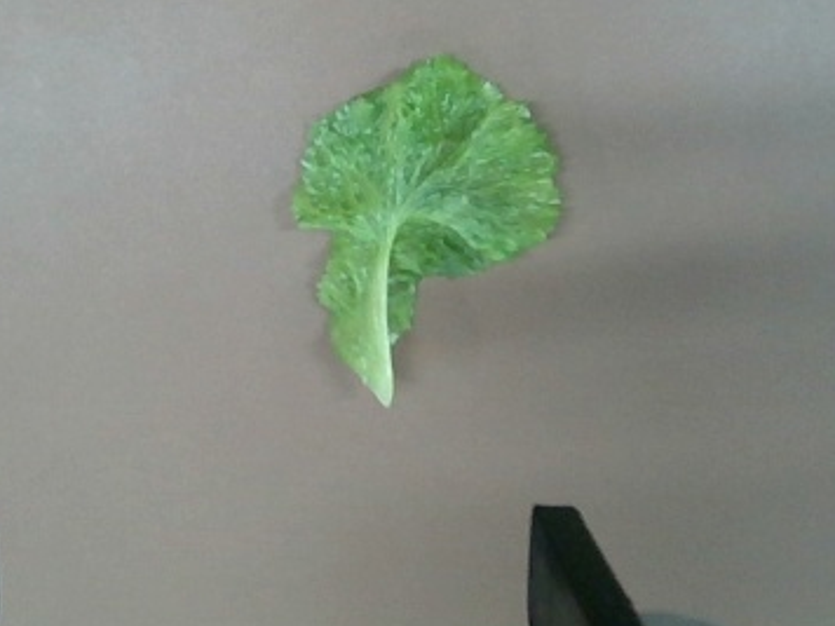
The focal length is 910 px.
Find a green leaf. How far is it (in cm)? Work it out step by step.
Location: (430, 174)
Endpoints: (319, 298), (508, 99)
Size in pixels = √((508 − 319)² + (298 − 99)²) = 274 px
True size ≈ 13.9 cm
Depth = focal length × true size ÷ size in pixels = 910 × 13.9 ÷ 274 = 46.2 cm
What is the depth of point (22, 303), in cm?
48.5
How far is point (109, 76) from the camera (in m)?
0.469
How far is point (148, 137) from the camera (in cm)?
47.2
